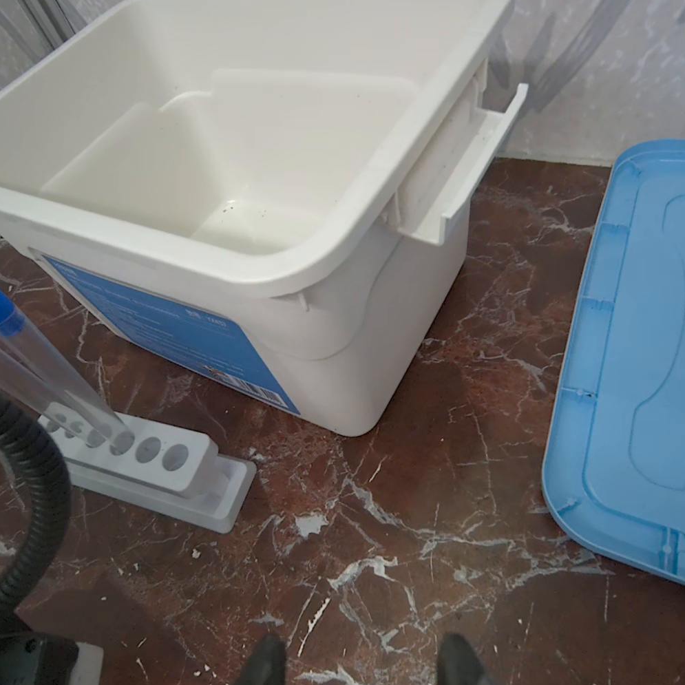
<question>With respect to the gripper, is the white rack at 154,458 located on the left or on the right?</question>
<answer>My answer: left.</answer>
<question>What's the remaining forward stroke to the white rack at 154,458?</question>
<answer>Still 0.181m.</answer>
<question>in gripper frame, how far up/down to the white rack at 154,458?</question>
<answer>Move 0.080m down.</answer>
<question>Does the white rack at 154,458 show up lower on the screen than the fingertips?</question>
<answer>No.</answer>
